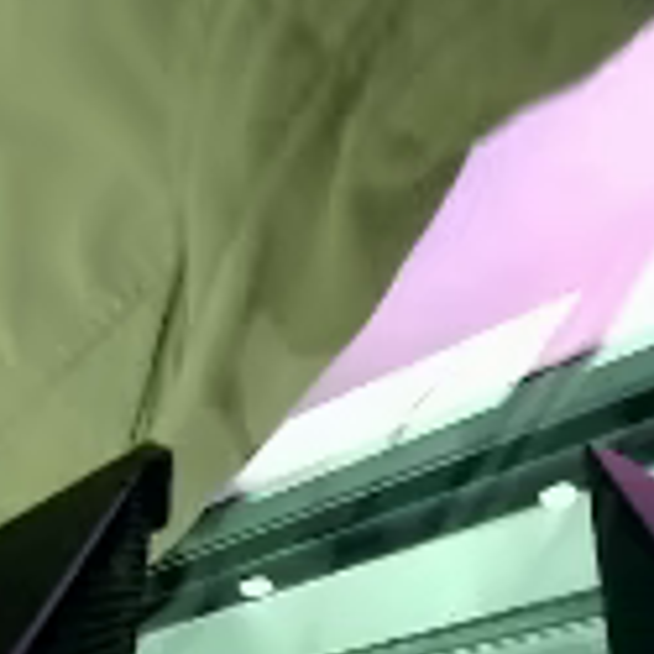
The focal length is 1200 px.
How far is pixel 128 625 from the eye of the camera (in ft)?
0.50

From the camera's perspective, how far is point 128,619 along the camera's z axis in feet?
0.50

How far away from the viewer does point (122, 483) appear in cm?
15.0

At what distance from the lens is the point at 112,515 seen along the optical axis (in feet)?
0.46

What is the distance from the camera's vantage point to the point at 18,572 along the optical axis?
12.4cm

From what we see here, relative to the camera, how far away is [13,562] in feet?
0.41
